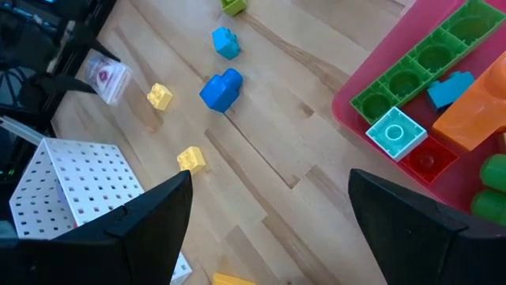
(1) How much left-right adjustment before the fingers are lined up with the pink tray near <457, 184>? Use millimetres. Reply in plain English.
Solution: About 175 millimetres right.
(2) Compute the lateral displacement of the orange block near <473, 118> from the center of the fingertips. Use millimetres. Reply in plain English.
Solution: Something like 148 millimetres right.
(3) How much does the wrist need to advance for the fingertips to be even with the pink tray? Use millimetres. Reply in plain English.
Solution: Estimated 105 millimetres.
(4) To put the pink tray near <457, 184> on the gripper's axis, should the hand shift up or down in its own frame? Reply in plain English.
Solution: Move down.
